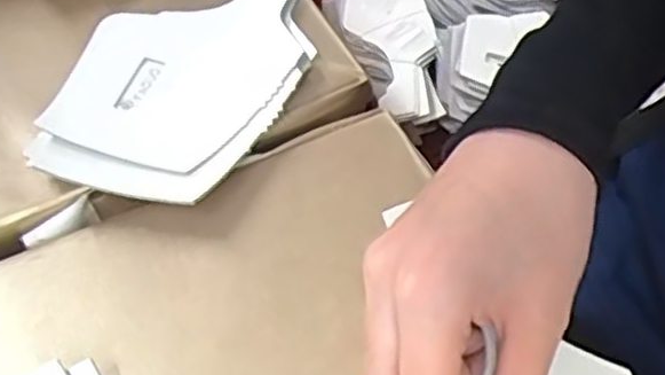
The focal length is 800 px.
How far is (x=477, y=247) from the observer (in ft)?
0.829

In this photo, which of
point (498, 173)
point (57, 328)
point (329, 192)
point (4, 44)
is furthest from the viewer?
point (4, 44)

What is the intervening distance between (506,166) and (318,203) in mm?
105

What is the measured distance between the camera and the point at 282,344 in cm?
31.2

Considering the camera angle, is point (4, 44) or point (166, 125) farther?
point (4, 44)

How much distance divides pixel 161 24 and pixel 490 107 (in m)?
0.174

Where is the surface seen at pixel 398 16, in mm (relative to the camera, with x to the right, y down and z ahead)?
(68, -175, 813)

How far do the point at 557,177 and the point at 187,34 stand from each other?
203 millimetres

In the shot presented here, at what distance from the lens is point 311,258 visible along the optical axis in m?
0.333

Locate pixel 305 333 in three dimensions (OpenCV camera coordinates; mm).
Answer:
(-11, 57, 314)

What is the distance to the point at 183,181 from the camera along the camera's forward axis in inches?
13.11

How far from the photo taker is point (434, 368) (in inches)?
9.85

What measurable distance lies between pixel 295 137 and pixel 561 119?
0.135 m

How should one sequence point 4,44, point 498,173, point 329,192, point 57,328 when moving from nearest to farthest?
point 498,173 < point 57,328 < point 329,192 < point 4,44

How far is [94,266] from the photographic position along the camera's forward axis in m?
0.331

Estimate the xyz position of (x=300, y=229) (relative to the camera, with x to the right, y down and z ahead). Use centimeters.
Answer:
(-1.4, 1.8, 34.0)

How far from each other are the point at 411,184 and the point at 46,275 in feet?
0.518

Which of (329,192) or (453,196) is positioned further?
(329,192)

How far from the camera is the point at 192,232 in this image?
1.112 ft

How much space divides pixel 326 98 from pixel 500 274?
0.155 m

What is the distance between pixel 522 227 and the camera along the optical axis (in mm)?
258

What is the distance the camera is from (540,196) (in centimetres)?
26.2

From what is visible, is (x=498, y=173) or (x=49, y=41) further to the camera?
(x=49, y=41)
